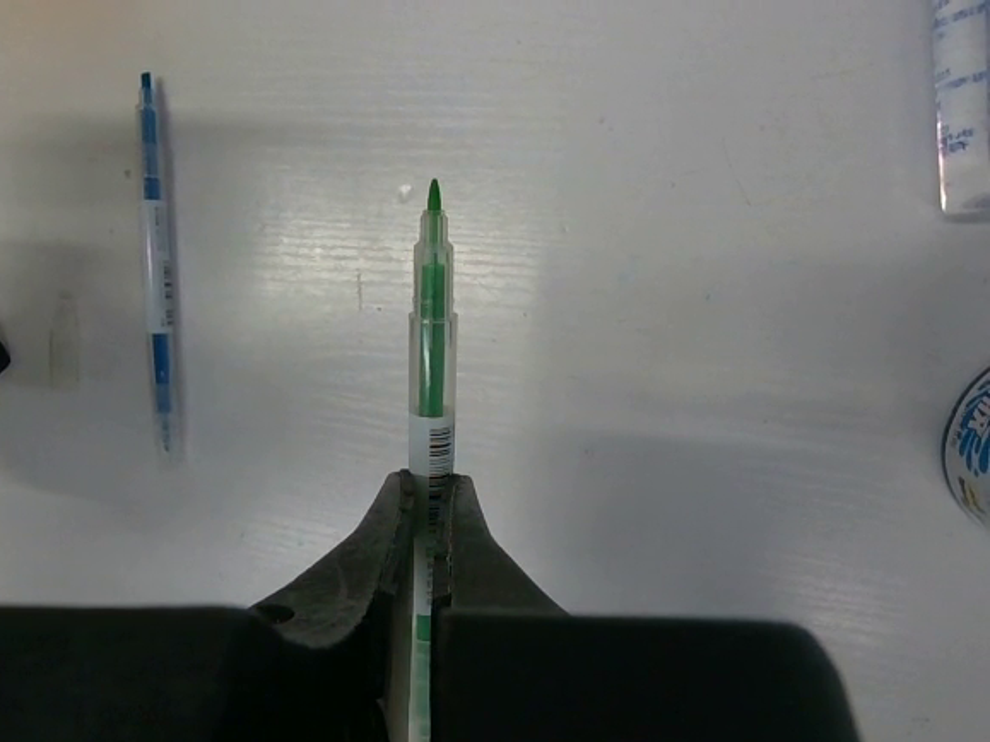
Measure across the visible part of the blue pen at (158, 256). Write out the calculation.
True size ≈ 14.1 cm
Endpoints: (151, 77), (167, 458)
Size in pixels = sqrt((167 - 151)^2 + (458 - 77)^2) = 381 px
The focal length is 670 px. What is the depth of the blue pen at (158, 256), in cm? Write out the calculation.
Distance = focal length * true size / size in pixels = 670 * 14.1 / 381 = 24.8 cm
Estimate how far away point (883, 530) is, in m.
0.213
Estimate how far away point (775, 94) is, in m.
0.200
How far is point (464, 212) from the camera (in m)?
0.225
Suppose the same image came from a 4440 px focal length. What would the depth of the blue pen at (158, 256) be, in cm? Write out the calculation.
Distance = focal length * true size / size in pixels = 4440 * 14.1 / 381 = 164.3 cm
